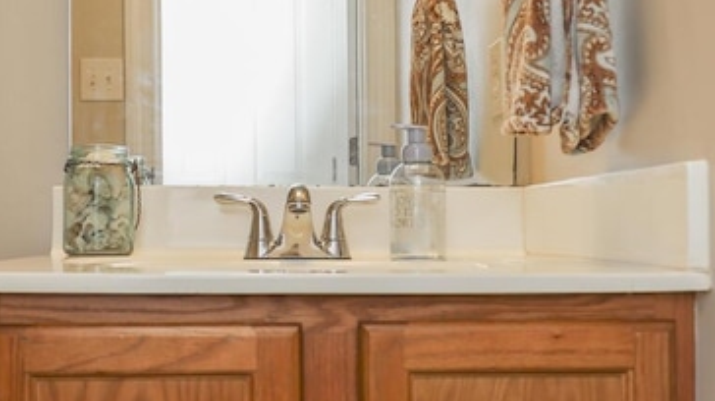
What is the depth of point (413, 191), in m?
1.799
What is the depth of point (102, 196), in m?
1.846
